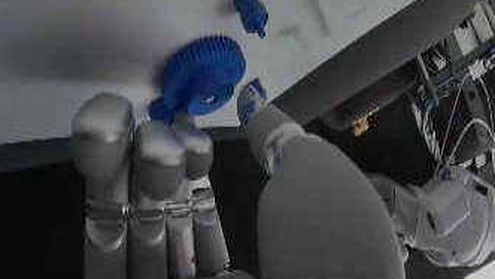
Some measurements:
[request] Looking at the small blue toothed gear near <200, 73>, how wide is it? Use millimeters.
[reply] Approx. 57 millimeters
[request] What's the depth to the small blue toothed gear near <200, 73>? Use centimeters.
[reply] Approx. 11.9 centimeters
